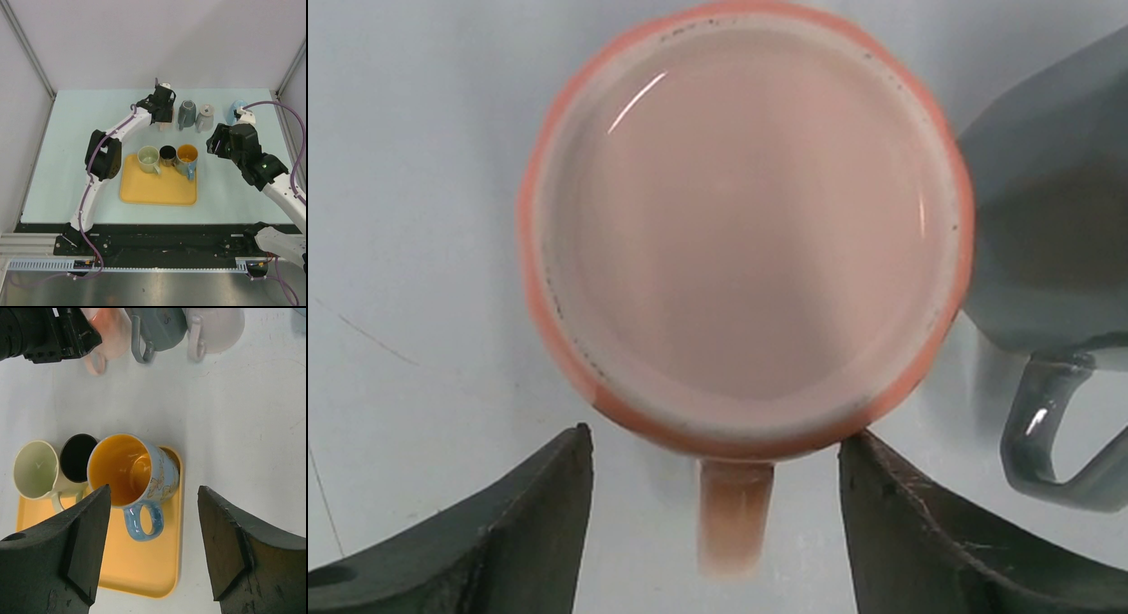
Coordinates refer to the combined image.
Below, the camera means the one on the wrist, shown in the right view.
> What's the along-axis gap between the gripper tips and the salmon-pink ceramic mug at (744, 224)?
0.9 centimeters ahead.
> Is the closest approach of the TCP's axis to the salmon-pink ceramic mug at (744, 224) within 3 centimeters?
No.
